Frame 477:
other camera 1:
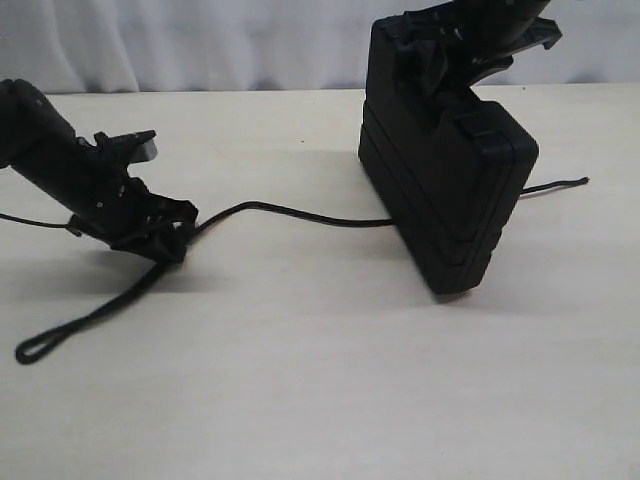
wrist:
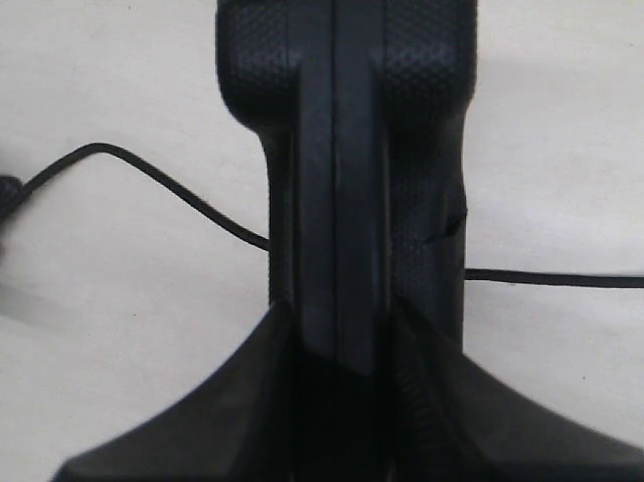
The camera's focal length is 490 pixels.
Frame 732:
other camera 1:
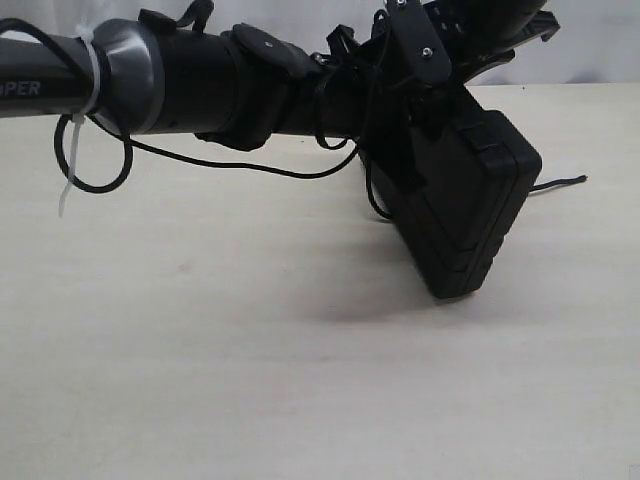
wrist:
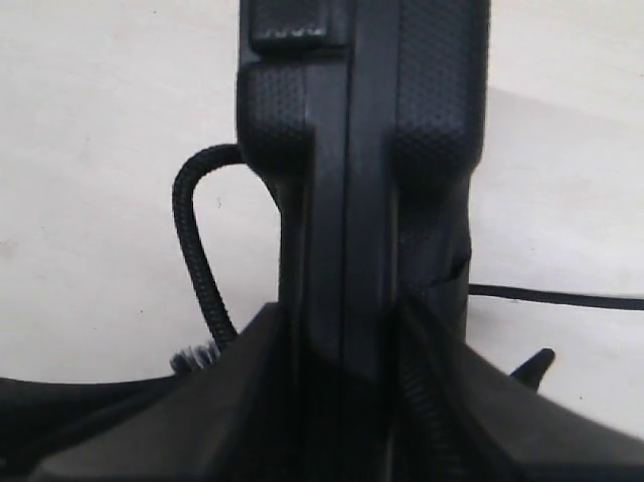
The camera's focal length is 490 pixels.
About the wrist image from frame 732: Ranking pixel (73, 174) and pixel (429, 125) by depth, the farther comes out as pixel (73, 174).
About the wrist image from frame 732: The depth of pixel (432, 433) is 82 millimetres.
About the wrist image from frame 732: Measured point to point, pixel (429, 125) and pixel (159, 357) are 309 millimetres apart.
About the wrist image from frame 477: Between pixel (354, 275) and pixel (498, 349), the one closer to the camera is pixel (354, 275).
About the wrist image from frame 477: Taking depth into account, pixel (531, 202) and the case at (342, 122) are 233 millimetres apart.
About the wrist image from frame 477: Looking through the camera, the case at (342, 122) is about 101 millimetres away.
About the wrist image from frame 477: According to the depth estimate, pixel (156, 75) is 348 millimetres from the camera.
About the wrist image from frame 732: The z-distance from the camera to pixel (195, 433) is 62 millimetres.
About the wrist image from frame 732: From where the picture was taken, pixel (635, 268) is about 294 millimetres away.
